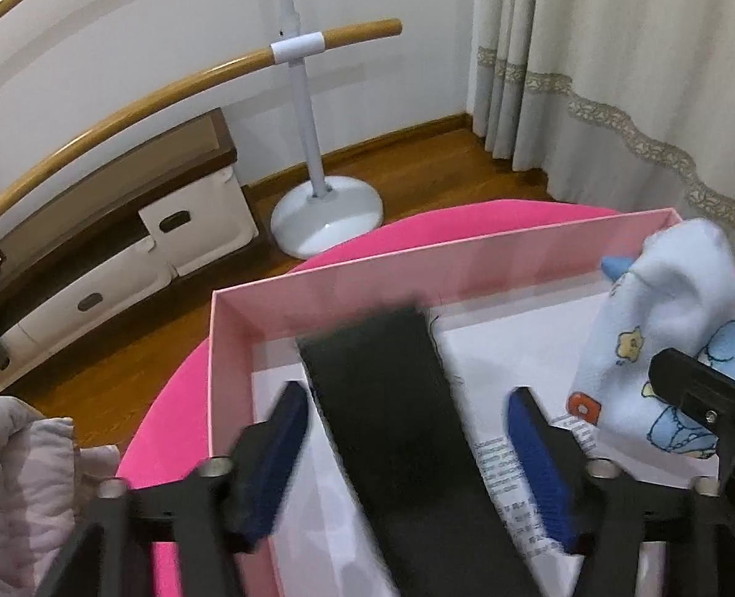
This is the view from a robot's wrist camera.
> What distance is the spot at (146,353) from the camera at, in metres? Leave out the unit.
1.300
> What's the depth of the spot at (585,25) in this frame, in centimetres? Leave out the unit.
83.1
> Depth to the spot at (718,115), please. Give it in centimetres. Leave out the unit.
59.3
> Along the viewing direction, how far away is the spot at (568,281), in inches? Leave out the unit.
13.7
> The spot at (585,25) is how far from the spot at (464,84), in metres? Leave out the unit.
0.766
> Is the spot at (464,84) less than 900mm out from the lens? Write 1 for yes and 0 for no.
0
